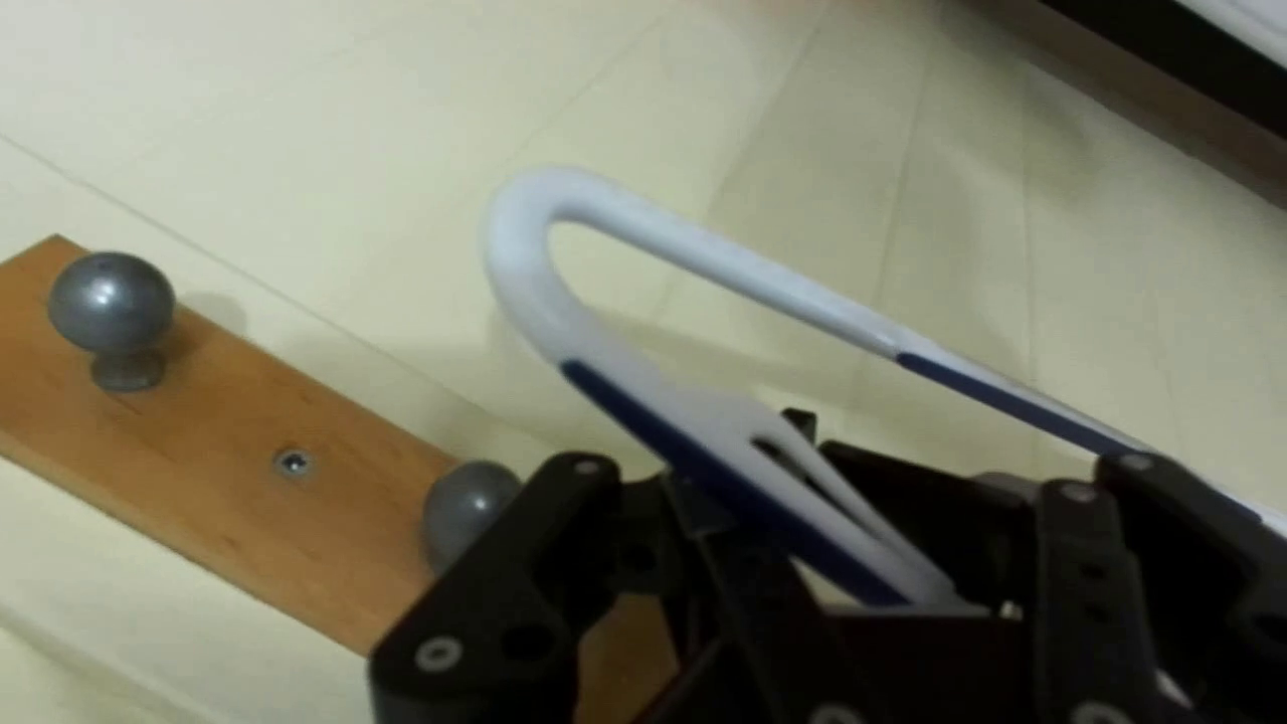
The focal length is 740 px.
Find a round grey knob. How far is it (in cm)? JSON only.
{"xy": [114, 293], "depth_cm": 13.9}
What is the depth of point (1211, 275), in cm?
50.9
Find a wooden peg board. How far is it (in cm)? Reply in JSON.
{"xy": [163, 454], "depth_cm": 15.2}
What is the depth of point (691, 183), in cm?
35.9
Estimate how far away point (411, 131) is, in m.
0.307
